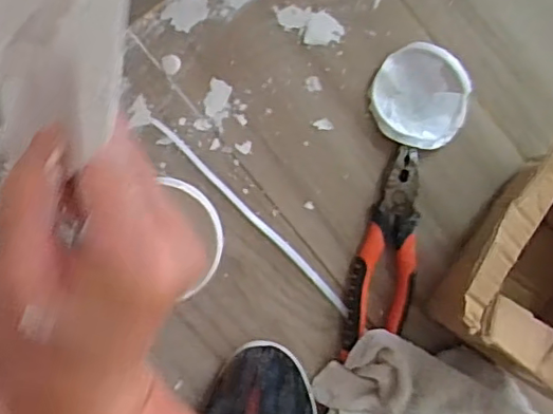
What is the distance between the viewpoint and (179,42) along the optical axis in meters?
0.522

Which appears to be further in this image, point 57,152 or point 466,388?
point 466,388

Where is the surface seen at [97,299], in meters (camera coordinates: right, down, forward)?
(-0.058, 0.030, 0.207)

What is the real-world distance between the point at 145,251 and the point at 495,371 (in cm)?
41.7

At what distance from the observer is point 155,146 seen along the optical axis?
0.525 m

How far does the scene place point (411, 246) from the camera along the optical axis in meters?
0.544

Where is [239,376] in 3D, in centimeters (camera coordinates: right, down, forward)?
(-3.0, 13.8, 52.2)

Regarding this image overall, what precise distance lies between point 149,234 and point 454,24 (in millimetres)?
426

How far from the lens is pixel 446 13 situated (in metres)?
0.548

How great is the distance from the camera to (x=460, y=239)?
0.554m

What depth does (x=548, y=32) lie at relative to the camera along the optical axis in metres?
0.560

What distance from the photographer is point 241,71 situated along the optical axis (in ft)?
1.730

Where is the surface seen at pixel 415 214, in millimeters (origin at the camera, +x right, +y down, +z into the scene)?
(119, 7, 547)

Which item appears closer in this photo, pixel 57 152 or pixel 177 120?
pixel 57 152

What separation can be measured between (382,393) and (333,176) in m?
0.186

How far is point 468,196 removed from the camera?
0.557 m

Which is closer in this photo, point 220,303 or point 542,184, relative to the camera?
point 542,184

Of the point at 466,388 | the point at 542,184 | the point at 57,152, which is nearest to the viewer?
the point at 57,152

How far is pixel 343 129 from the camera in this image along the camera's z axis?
21.49 inches

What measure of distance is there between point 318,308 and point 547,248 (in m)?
0.234

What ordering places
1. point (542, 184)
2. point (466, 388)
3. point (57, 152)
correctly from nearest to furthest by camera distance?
point (57, 152) → point (542, 184) → point (466, 388)

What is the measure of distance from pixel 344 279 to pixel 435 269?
8.1 centimetres

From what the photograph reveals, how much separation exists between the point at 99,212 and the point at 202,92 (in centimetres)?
32.6
